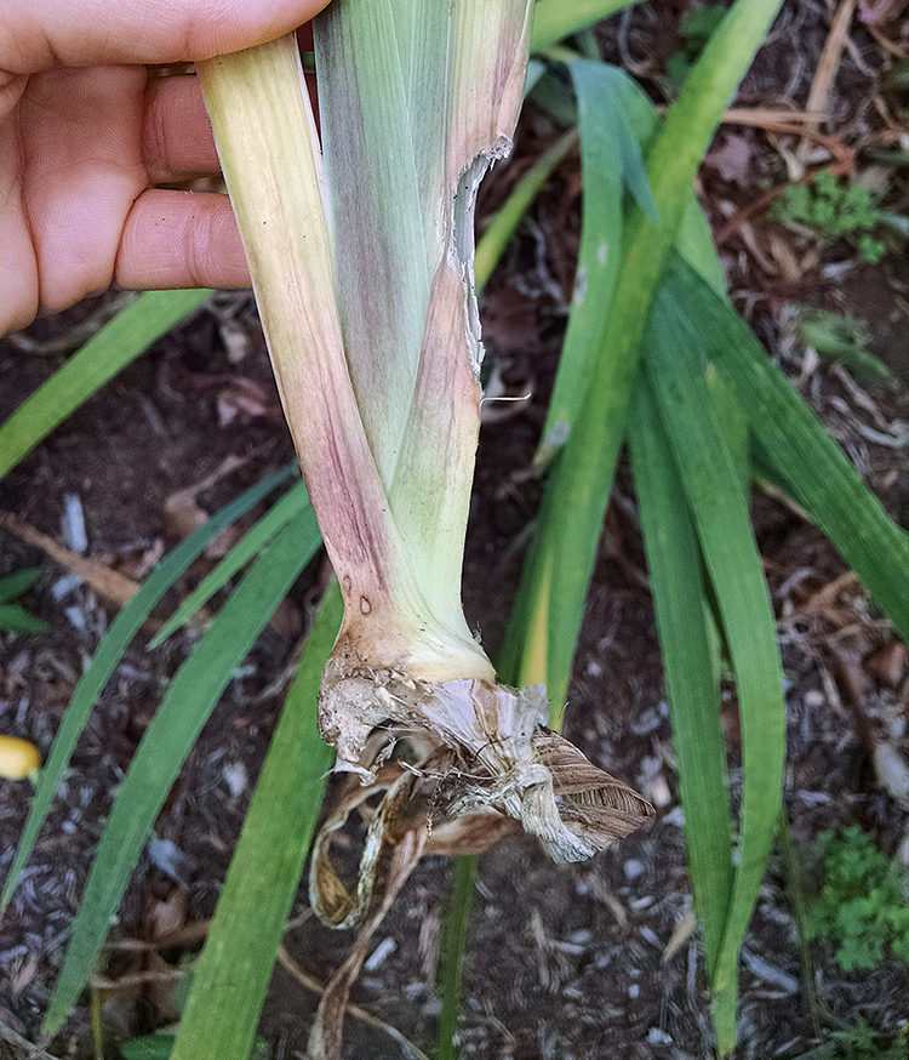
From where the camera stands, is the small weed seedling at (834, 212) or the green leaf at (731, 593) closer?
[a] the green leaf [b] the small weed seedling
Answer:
[a] the green leaf
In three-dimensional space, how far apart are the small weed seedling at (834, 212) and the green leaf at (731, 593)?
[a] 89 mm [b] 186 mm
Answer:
[b] 186 mm
